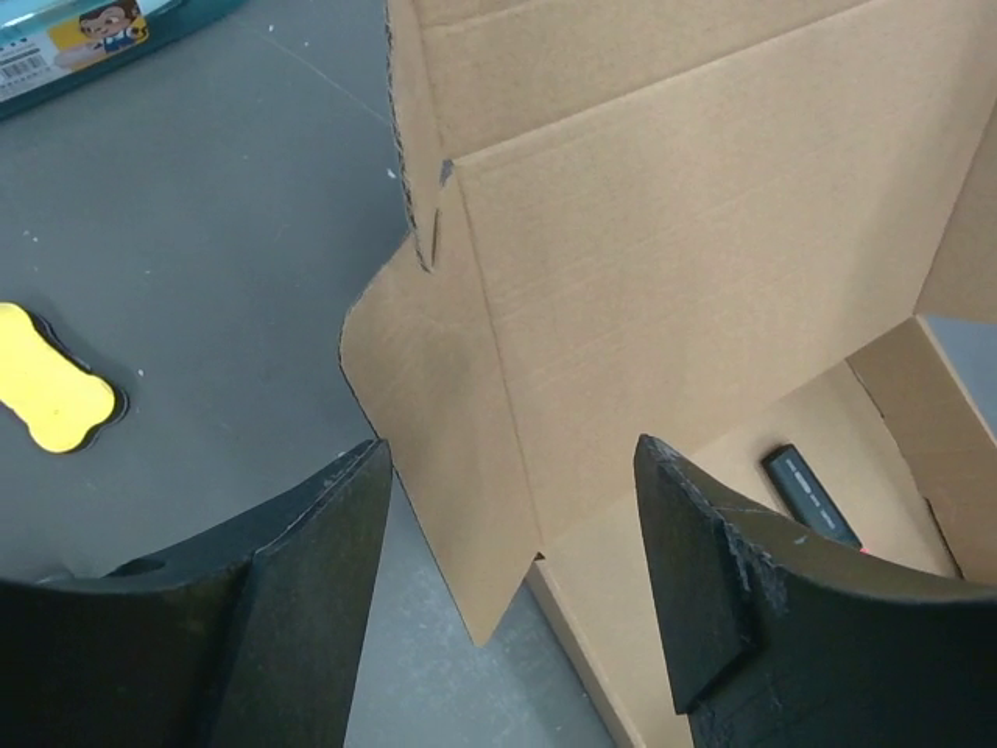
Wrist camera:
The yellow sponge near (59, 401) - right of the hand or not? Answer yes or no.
no
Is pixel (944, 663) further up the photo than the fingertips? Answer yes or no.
no
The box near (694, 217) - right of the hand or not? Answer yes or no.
yes
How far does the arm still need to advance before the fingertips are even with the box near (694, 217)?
approx. 3.3in
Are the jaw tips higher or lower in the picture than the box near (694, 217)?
lower
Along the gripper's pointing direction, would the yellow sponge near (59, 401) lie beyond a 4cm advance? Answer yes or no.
yes
